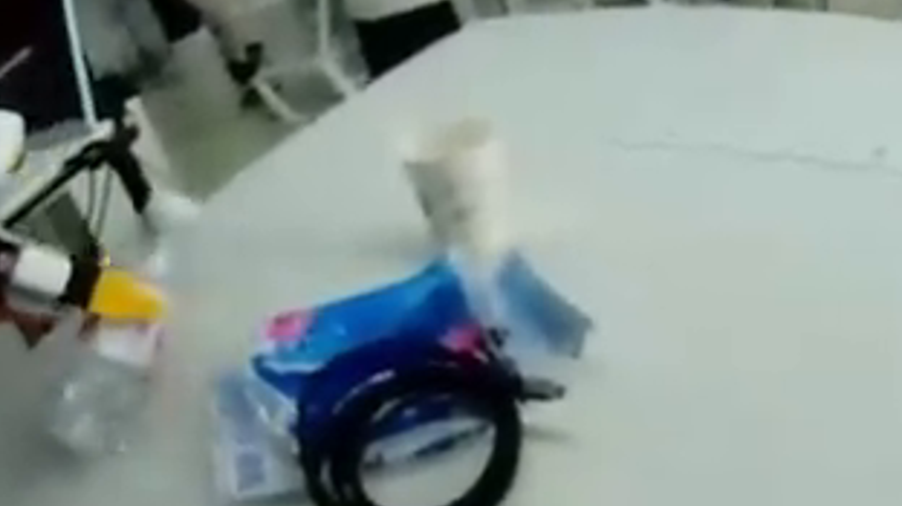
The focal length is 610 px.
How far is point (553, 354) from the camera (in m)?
0.304
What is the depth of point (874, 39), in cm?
57.7
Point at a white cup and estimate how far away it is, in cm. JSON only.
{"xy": [458, 160], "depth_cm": 37.6}
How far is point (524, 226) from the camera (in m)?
0.440
